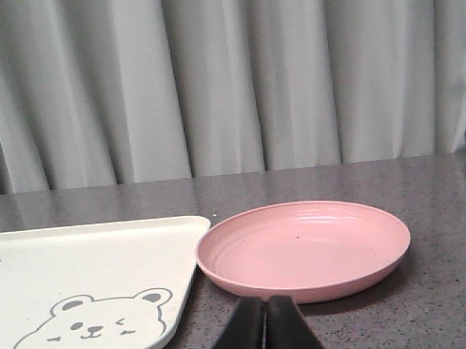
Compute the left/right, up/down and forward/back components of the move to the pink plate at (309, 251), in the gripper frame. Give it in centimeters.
right by 4.6 cm, down by 13.1 cm, forward by 32.1 cm

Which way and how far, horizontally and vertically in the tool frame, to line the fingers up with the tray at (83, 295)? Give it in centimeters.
left by 16.3 cm, down by 15.1 cm

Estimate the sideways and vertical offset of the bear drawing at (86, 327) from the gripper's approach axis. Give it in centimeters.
left by 14.1 cm, down by 14.8 cm

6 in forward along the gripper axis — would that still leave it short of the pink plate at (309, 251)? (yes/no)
yes

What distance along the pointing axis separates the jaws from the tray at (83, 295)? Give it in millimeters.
approximately 274 mm

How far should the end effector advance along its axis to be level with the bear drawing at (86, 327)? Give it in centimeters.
approximately 22.0 cm

